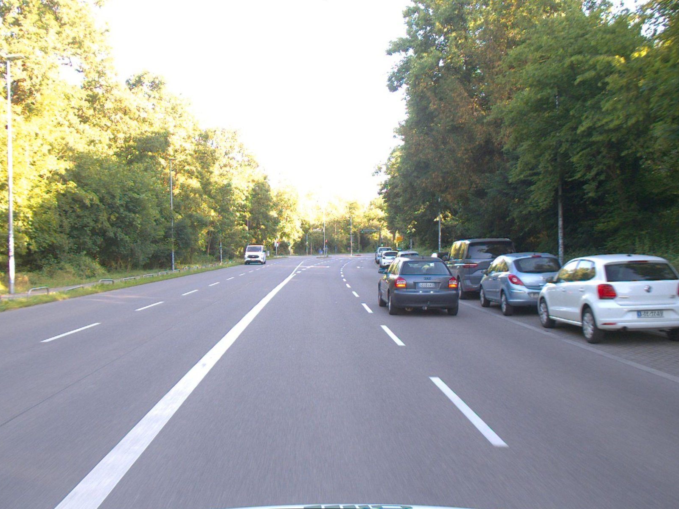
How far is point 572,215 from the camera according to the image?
2520 cm

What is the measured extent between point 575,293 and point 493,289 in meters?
5.67

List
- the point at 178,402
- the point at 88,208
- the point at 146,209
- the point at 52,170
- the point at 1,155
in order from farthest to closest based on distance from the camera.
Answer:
the point at 146,209 > the point at 88,208 > the point at 52,170 > the point at 1,155 > the point at 178,402

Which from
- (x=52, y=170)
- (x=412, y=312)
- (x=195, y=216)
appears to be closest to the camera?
(x=412, y=312)

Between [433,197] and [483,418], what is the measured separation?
34640 millimetres

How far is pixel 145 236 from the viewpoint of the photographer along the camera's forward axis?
47.1 meters

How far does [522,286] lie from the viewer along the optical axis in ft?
54.7

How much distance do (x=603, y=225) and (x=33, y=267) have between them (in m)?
28.7

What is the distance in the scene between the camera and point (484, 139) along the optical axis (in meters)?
35.1

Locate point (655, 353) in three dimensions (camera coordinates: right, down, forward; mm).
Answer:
(4772, 1434, 10507)

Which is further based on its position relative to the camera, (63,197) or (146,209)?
(146,209)

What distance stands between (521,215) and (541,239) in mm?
1878

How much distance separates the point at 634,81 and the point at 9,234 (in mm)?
22940

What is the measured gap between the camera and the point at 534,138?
2445 centimetres

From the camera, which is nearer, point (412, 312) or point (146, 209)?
point (412, 312)

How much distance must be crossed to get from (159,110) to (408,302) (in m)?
42.8

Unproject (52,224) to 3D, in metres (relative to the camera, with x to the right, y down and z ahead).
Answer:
(-14.18, -1.41, 33.57)

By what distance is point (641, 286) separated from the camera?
11.6 meters

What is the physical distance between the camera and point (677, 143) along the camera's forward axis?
15.3m

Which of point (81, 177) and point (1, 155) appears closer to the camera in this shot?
point (1, 155)

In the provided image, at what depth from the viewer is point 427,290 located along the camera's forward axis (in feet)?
51.9

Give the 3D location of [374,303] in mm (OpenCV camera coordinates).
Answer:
(1058, 1398, 20689)

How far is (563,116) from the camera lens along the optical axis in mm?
22941
